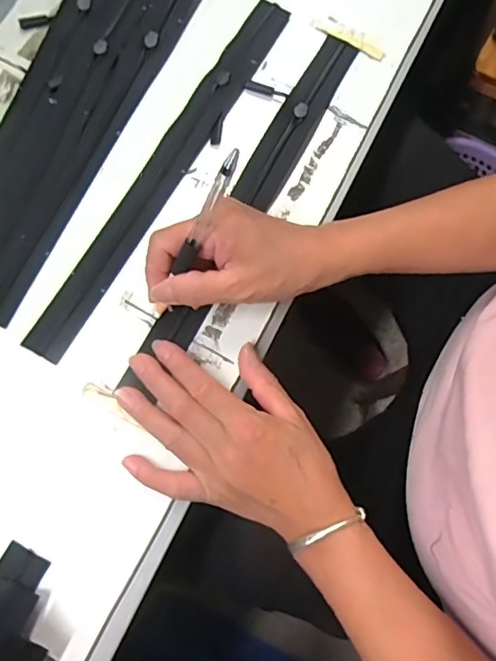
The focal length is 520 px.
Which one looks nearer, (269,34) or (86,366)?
(86,366)

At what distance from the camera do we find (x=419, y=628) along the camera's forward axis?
0.337 meters

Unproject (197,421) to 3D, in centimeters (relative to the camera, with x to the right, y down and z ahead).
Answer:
(-3.4, 6.2, 35.5)

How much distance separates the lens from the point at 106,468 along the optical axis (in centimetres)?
36.4

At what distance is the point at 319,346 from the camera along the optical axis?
1124mm

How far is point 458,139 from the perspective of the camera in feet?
3.167

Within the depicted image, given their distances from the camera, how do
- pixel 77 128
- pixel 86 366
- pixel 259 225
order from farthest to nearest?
pixel 77 128, pixel 86 366, pixel 259 225

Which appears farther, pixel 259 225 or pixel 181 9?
pixel 181 9

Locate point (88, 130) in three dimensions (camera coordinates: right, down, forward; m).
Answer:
(-0.127, -0.159, 0.416)

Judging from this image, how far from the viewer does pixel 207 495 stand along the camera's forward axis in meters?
0.357

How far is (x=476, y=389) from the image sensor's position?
335 mm

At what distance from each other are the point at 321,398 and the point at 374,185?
46.2 cm

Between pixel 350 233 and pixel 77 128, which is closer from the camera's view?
pixel 350 233

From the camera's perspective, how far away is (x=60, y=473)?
0.361 metres

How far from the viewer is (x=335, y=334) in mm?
1131

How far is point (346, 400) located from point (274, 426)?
0.797 meters

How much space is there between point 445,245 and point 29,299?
30.0cm

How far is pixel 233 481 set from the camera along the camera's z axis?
0.354m

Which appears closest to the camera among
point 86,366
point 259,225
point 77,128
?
point 259,225

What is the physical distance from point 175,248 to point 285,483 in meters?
0.171

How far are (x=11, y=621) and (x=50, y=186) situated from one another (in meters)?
0.300

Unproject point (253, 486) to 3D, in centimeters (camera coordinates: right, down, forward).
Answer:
(0.4, 10.5, 35.4)

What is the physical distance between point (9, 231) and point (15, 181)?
0.136 feet
